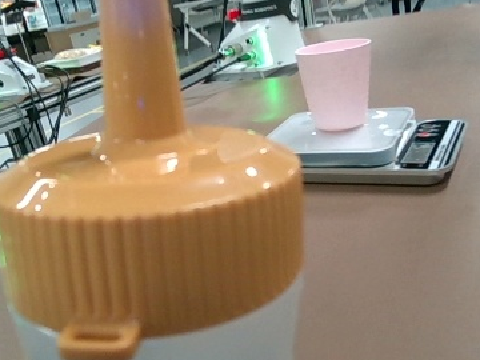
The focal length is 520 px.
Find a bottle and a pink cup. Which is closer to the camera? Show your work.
Bottle: pixel (148, 235), depth ≈ 7.1 cm
Pink cup: pixel (332, 66), depth ≈ 50.9 cm
Depths: 7.1 < 50.9
Answer: bottle
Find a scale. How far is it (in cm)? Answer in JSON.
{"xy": [395, 151], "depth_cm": 48.8}
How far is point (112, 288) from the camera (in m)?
0.073
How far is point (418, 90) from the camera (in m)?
0.760
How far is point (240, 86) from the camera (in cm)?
104.0
